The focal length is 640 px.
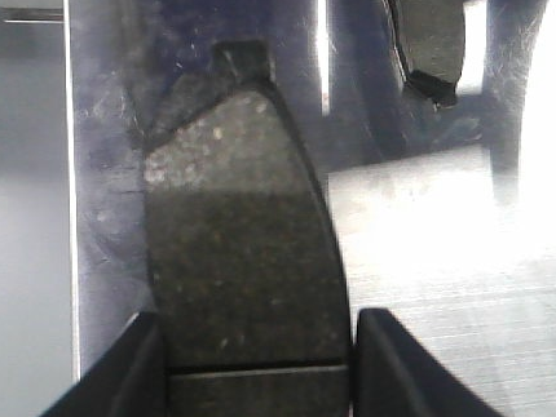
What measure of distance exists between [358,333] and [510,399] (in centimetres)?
20.4

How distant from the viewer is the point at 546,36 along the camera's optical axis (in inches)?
13.30

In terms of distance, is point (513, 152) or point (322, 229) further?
point (513, 152)

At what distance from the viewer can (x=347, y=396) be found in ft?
0.395

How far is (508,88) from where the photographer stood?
327mm

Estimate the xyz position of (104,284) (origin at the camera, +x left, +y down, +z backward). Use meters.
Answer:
(0.078, 0.034, -0.283)

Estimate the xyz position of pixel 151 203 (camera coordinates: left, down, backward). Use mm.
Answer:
(23, -1, -115)

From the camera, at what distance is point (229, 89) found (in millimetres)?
114

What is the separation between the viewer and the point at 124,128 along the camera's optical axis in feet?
0.999

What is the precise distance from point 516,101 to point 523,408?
0.148 metres

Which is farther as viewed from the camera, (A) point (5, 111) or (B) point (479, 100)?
(A) point (5, 111)

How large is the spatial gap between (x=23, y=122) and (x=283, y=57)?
0.948 meters

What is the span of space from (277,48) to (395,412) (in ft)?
0.844

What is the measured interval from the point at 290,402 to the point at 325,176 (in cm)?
19.5

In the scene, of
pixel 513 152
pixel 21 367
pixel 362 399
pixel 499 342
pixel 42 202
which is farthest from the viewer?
pixel 42 202

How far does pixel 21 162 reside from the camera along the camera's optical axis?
1125 millimetres

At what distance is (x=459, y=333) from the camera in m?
0.292

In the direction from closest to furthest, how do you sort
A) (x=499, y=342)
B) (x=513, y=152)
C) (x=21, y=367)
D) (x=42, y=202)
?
(x=499, y=342) < (x=513, y=152) < (x=21, y=367) < (x=42, y=202)

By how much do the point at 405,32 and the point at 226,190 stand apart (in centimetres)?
23.9

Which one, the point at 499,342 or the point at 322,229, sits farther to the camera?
the point at 499,342

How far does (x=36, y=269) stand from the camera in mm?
1072

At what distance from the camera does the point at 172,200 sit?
4.51 inches

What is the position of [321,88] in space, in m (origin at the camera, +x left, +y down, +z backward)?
(-0.022, -0.061, -0.320)
